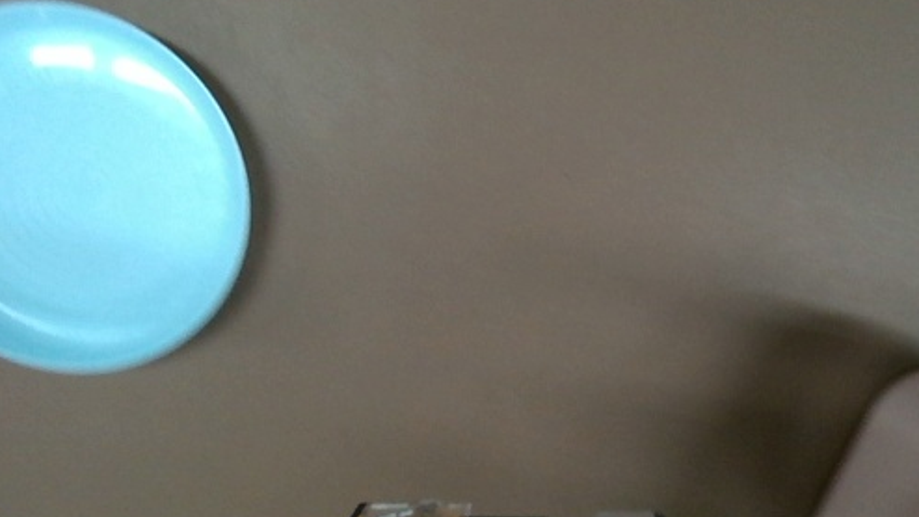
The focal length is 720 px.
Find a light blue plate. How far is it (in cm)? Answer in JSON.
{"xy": [103, 186], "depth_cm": 37.7}
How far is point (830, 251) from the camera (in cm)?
42.4
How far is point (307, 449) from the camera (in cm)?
41.9
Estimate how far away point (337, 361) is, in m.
0.411
